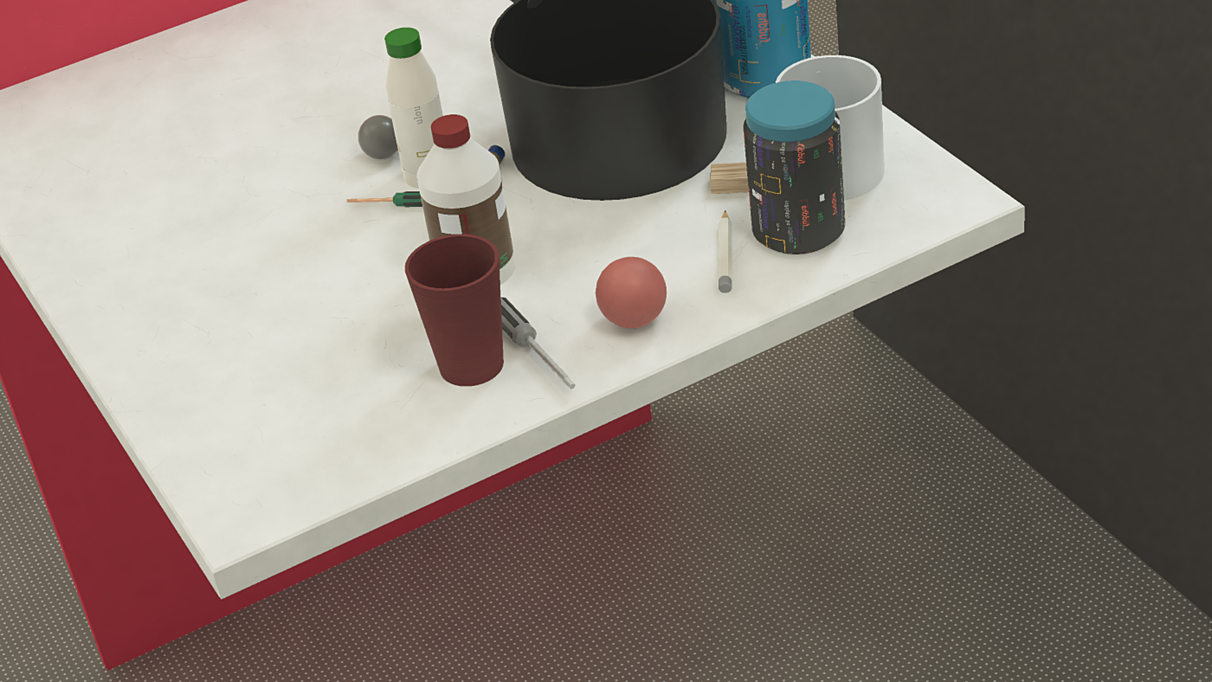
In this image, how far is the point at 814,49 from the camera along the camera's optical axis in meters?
3.551

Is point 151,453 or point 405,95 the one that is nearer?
point 151,453

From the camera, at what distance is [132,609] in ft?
8.541

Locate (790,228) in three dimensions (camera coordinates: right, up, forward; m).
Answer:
(0.150, 0.091, 1.806)

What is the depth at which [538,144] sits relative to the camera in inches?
75.27

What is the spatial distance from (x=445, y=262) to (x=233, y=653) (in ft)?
3.417

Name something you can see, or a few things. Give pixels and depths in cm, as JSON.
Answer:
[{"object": "pencil", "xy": [725, 254], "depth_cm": 182.3}]

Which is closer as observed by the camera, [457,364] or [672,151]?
[457,364]

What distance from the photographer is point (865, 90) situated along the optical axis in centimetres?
189.4

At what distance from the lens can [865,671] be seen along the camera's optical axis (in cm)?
249.5

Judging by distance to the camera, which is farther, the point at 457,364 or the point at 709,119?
the point at 709,119

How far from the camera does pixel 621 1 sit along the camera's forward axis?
2.018 metres

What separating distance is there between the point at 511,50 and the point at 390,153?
5.59 inches

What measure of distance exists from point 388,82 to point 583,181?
188mm

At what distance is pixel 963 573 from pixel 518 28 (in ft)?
3.146

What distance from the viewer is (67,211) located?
200.3 cm

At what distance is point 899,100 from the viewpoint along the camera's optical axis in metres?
2.663

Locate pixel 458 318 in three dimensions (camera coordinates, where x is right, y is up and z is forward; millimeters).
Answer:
(-112, 17, 1689)
